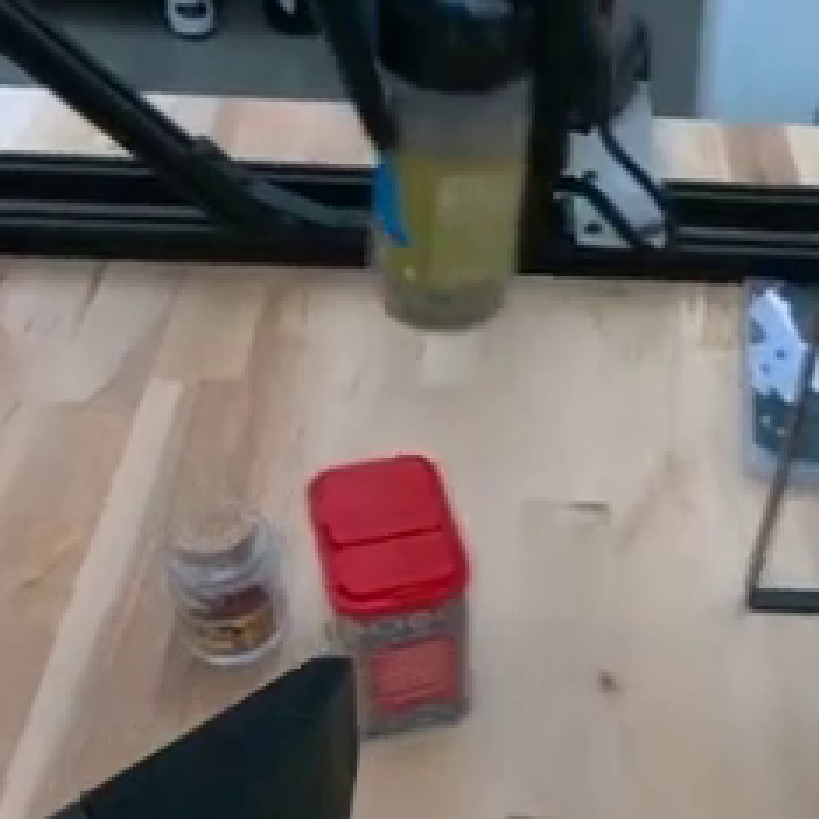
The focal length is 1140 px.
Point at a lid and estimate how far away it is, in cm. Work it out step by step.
Location: (449, 8)
Edges: (379, 37), (528, 12)
Size in pixels = √((528 - 379)² + (37 - 12)²) = 151 px
Physical size ≈ 4.0 cm
Depth = focal length · physical size / size in pixels = 1140 · 4.0 / 151 = 30.2 cm
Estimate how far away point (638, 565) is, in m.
0.49
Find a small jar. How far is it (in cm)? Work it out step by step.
Location: (222, 568)
Edges: (174, 594), (277, 577)
Size in pixels = √((277 - 174)² + (594 - 577)²) = 104 px
Physical size ≈ 3.7 cm
Depth = focal length · physical size / size in pixels = 1140 · 3.7 / 104 = 40.6 cm
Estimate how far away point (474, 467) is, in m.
0.52
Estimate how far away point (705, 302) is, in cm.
62.0
